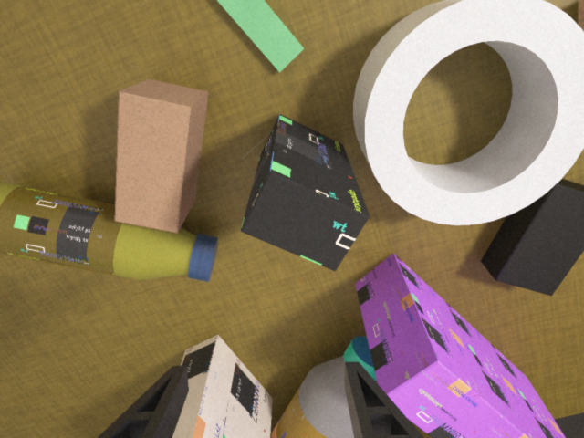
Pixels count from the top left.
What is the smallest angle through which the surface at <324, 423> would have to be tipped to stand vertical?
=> 62 deg.
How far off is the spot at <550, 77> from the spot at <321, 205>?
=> 13.5 cm.
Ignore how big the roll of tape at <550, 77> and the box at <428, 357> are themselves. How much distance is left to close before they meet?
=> 4.8 cm.
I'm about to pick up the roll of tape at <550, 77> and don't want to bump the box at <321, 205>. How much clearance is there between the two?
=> 1.0 cm.
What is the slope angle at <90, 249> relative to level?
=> 10 deg.
